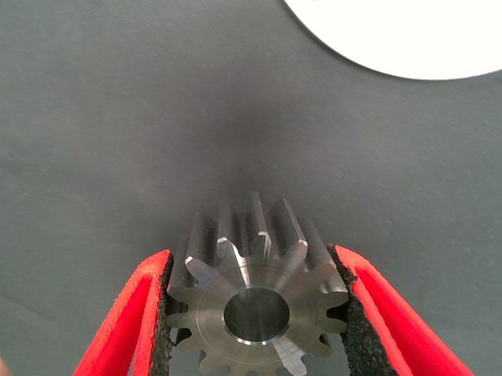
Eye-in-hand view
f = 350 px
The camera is 5 inches above the table.
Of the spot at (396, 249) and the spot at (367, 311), the spot at (367, 311) is higher.
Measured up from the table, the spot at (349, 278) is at 3 inches.
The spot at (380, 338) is 3 inches above the table.
